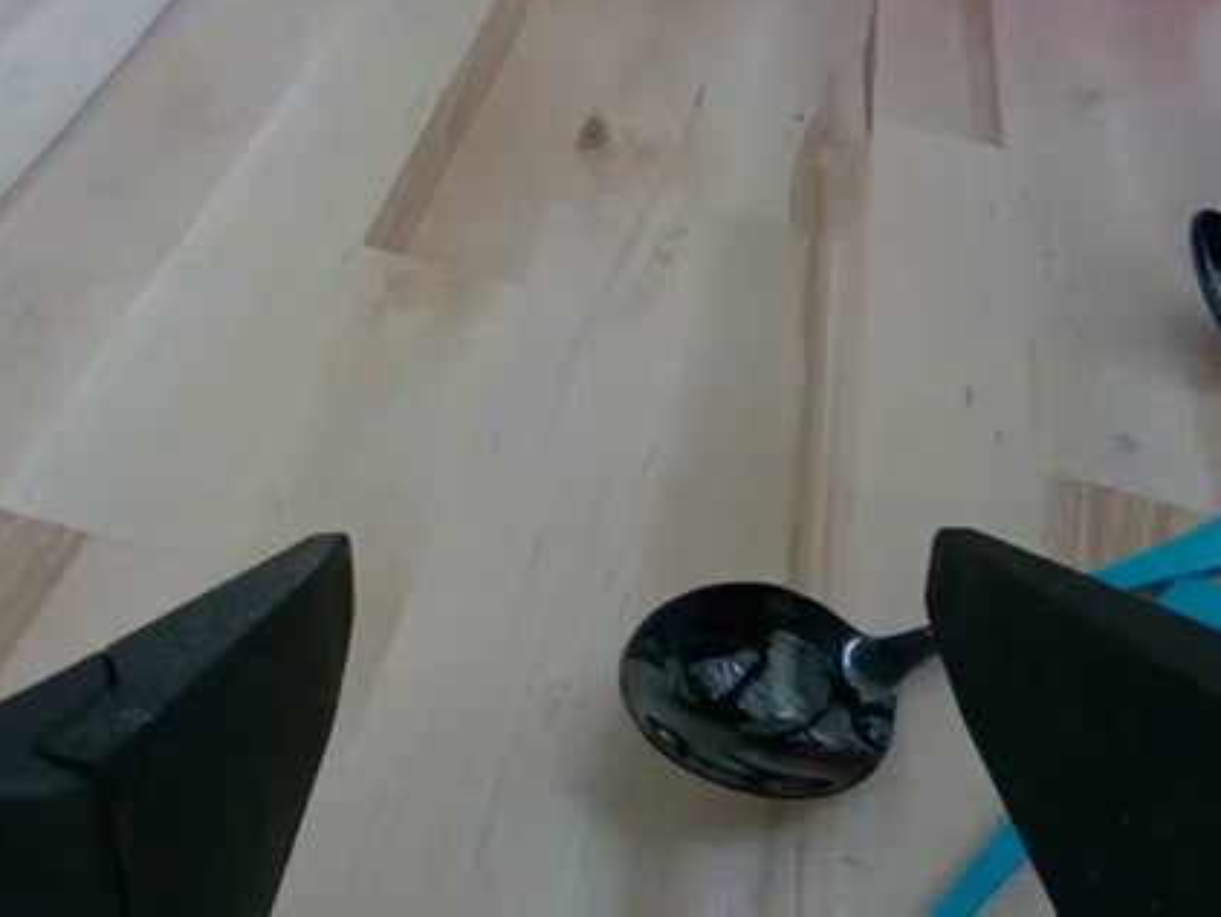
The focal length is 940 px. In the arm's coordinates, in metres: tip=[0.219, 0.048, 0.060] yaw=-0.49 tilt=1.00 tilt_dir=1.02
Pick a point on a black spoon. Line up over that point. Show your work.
Black spoon: at (762, 695)
Going straight down, the gripper lands at: (576, 764)
Gap right in the picture ≈ 0.029 m
Gap up in the picture ≈ 0.005 m
Picture right, in the arm's axes = (cos(yaw), sin(yaw)) = (cos(-0.49), sin(-0.49)) = (0.882, -0.471)
Picture up, in the arm's axes = (-sin(yaw), cos(yaw)) = (0.471, 0.882)
Move = gap right × picture right + gap up × picture up = 0.029 × (0.882, -0.471) + 0.005 × (0.471, 0.882) = (0.028, -0.009) m
Target = tip + move = (0.219, 0.048) + (0.028, -0.009) = (0.247, 0.039) m
Distance to move = √(0.028² + (-0.009)²) = 0.029 m
Lined up to begin with (within 0.02 m)? 0.029 ≥ 0.02, so no
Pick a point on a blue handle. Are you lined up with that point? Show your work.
Blue handle: at (1216, 548)
Going straight down, the gripper lands at: (576, 764)
Gap right in the picture ≈ 0.147 m
Gap up in the picture ≈ 0.052 m
Picture right, in the arm's axes = (cos(yaw), sin(yaw)) = (cos(-0.49), sin(-0.49)) = (0.882, -0.471)
Picture up, in the arm's axes = (-sin(yaw), cos(yaw)) = (0.471, 0.882)
Move = gap right × picture right + gap up × picture up = 0.147 × (0.882, -0.471) + 0.052 × (0.471, 0.882) = (0.154, -0.023) m
Target = tip + move = (0.219, 0.048) + (0.154, -0.023) = (0.373, 0.025) m
Distance to move = √(0.154² + (-0.023)²) = 0.156 m
Lined up (within 0.02 m)? 0.156 ≥ 0.02, so no
